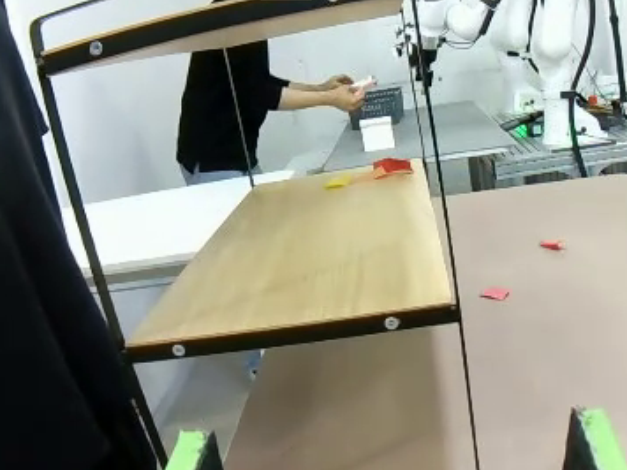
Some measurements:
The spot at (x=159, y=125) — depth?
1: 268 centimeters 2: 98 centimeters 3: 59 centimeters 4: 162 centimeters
1
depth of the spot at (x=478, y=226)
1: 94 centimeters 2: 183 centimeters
1
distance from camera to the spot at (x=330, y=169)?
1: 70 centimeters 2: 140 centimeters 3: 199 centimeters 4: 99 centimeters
3
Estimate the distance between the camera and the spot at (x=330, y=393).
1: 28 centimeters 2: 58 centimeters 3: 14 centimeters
2
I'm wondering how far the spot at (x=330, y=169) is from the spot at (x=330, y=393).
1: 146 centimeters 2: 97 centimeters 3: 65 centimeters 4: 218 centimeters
1
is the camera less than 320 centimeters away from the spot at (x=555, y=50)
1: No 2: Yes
2
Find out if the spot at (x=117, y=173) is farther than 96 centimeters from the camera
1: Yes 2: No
1
